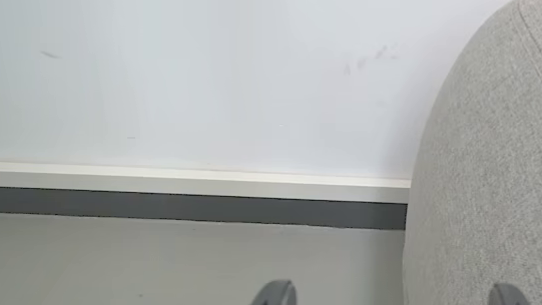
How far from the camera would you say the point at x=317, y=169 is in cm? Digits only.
56.1
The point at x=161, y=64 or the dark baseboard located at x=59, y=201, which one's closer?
point at x=161, y=64
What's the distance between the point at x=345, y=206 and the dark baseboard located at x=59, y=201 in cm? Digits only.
32.7
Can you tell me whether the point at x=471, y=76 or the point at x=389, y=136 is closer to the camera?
point at x=471, y=76
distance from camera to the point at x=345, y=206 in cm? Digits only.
57.6
